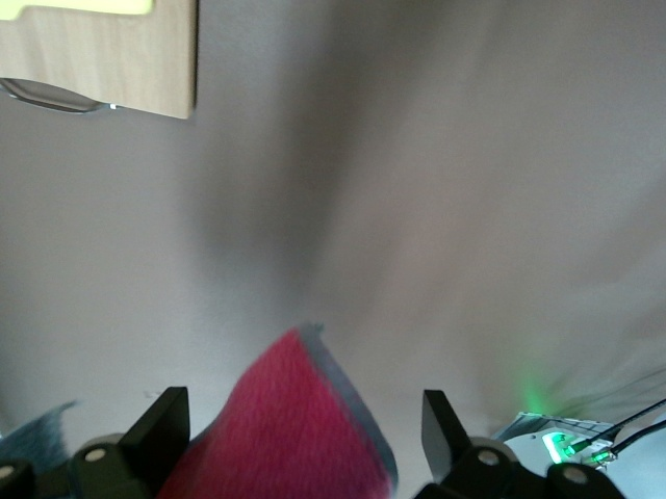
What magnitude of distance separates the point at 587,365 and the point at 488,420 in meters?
0.198

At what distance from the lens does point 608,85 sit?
34.9 centimetres

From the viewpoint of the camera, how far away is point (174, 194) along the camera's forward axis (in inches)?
16.39

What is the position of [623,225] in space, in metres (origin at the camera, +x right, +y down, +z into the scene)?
(0.320, -0.029, 0.442)

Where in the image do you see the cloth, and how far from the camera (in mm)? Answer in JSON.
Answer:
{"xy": [296, 426], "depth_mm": 137}

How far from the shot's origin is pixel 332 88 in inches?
13.78

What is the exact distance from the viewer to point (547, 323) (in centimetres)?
54.4

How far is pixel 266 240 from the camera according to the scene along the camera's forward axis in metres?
0.454

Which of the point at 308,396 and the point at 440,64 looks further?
the point at 440,64

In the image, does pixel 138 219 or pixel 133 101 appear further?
pixel 138 219

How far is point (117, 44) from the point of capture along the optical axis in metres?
0.316

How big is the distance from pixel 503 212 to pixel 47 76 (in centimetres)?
44.4

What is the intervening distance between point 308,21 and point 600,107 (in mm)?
270

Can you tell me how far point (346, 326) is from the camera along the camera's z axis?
1.790ft

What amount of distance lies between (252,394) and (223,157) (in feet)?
0.949

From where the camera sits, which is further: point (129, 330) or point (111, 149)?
point (129, 330)

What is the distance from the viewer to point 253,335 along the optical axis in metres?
0.557

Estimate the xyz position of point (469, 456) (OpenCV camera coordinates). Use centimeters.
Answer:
(3.5, 5.4, 10.5)
